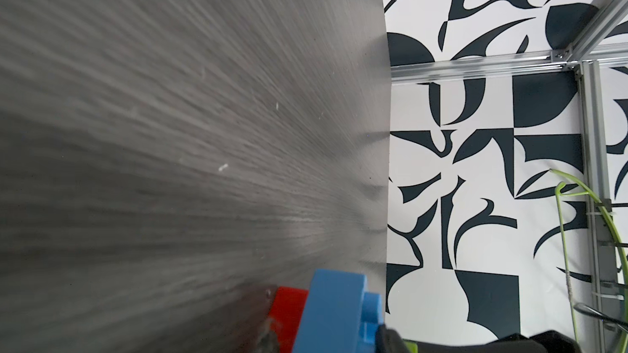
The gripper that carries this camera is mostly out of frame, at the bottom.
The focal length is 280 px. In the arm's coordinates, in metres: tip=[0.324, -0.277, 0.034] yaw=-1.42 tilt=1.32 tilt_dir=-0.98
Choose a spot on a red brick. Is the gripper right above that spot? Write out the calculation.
Red brick: pixel (289, 320)
Where the gripper would land: (325, 347)
Gap right in the picture: about 0.009 m, after correcting for the viewing angle (in raw pixels, the point is left of the landing spot)
Gap up in the picture: about 0.003 m
Picture right, in the arm's axes = (cos(yaw), sin(yaw)) = (cos(-1.42), sin(-1.42)) = (0.150, -0.989)
Picture up, in the arm's axes = (-sin(yaw), cos(yaw)) = (0.989, 0.150)
Move = gap right * picture right + gap up * picture up = 0.009 * (0.150, -0.989) + 0.003 * (0.989, 0.150) = (0.004, -0.008) m
Target = tip + move = (0.324, -0.277) + (0.004, -0.008) = (0.328, -0.285) m
Distance to move = sqrt(0.004^2 + (-0.008)^2) = 0.009 m
Lined up (within 0.02 m)? 0.009 < 0.02, so yes
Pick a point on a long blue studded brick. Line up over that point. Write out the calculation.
Long blue studded brick: pixel (329, 337)
Where the gripper would land: (325, 347)
Gap right in the picture: about -0.009 m
Gap up in the picture: about 0.009 m
Picture right, in the arm's axes = (cos(yaw), sin(yaw)) = (cos(-1.42), sin(-1.42)) = (0.150, -0.989)
Picture up, in the arm's axes = (-sin(yaw), cos(yaw)) = (0.989, 0.150)
Move = gap right * picture right + gap up * picture up = -0.009 * (0.150, -0.989) + 0.009 * (0.989, 0.150) = (0.008, 0.010) m
Target = tip + move = (0.324, -0.277) + (0.008, 0.010) = (0.332, -0.267) m
Distance to move = sqrt(0.008^2 + 0.010^2) = 0.013 m
Lined up before moving (within 0.02 m)? 0.013 < 0.02, so yes
